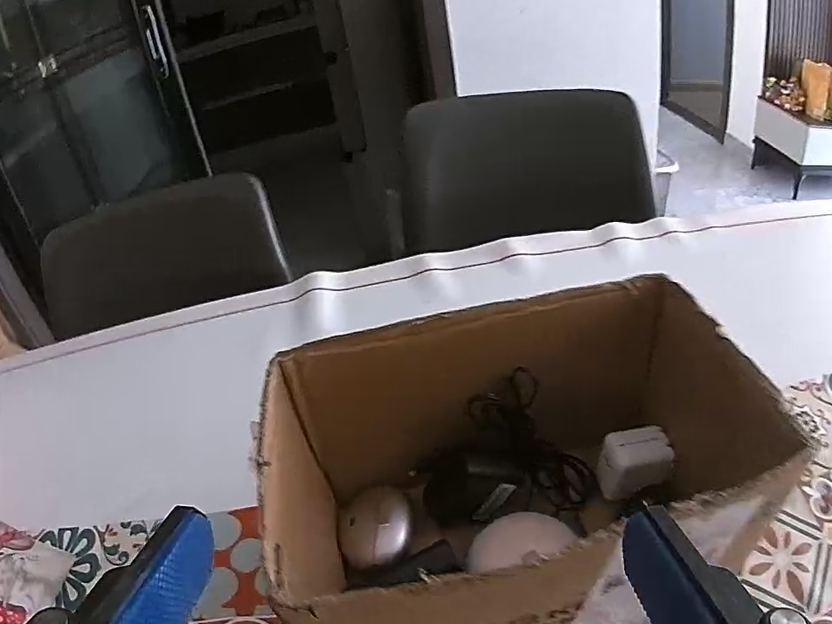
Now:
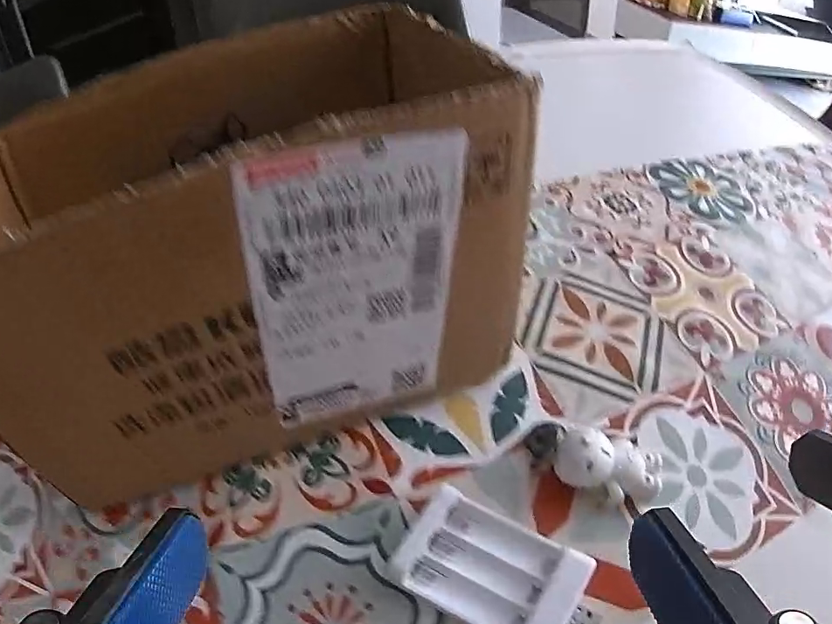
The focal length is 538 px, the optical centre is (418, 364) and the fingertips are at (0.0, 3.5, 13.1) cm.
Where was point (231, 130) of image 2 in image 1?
[518, 381]
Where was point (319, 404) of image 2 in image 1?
out of view
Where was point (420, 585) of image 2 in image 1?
out of view
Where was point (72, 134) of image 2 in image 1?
[368, 367]
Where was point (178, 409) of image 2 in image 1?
out of view
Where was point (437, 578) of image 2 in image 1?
out of view
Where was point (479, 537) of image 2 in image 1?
out of view
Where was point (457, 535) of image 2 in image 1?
out of view
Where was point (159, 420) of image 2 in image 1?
out of view
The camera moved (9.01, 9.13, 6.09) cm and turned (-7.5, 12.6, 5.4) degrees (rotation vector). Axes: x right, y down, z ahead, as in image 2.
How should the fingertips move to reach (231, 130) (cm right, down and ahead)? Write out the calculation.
Same point in image 1: (518, 381)
Lens distortion: too large to triangulate
Depth ≈ 26.1 cm
Right of the camera ≈ -10.2 cm
Down from the camera ≈ -12.7 cm
Offset = (right, down, depth) - fingertips = (-10.2, -12.7, 26.1) - (0.0, 3.5, 13.1) = (-10.2, -16.2, 13.0) cm
Between the fingers? no
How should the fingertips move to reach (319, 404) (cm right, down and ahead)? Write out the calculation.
Same point in image 1: out of view, so can't triangulate
Depth ≈ 23.5 cm
Right of the camera = (x - centre x) × depth / focal length = (319 - 418) × 23.5 / 538 = -4.3 cm
Down from the camera = (y - centre y) × depth / focal length = (404 - 364) × 23.5 / 538 = 1.7 cm
Offset = (right, down, depth) - fingertips = (-4.3, 1.7, 23.5) - (0.0, 3.5, 13.1) = (-4.3, -1.8, 10.4) cm
Between the fingers? no
